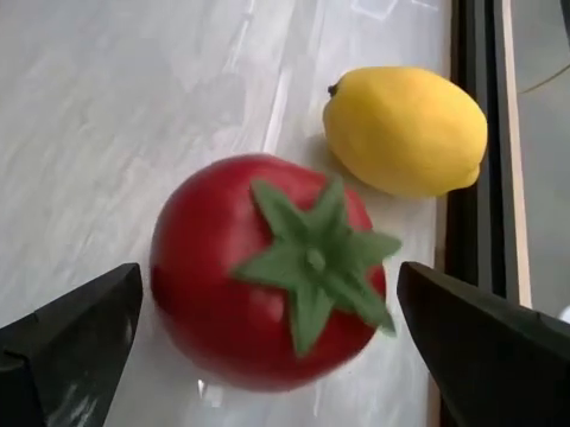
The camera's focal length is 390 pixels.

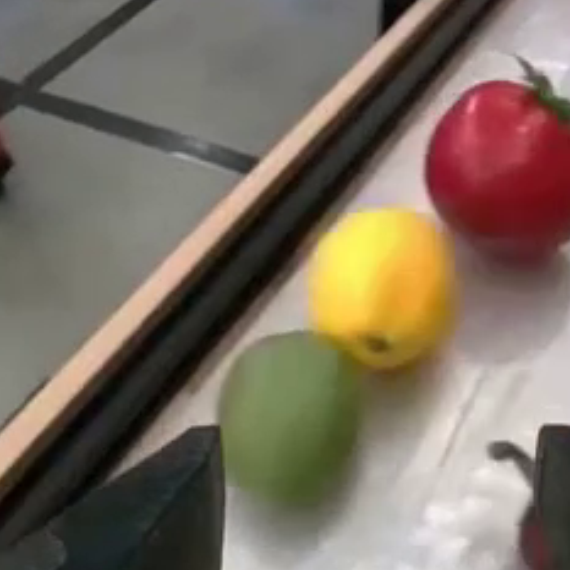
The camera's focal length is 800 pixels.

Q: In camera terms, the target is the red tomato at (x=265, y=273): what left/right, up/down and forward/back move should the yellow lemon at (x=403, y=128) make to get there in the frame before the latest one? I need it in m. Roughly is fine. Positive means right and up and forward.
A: [-0.06, -0.05, -0.06]
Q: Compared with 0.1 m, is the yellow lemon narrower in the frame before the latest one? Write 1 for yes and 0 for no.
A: 1
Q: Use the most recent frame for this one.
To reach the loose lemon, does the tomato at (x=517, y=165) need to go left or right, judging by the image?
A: left
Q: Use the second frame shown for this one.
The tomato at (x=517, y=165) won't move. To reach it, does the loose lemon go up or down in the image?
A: up
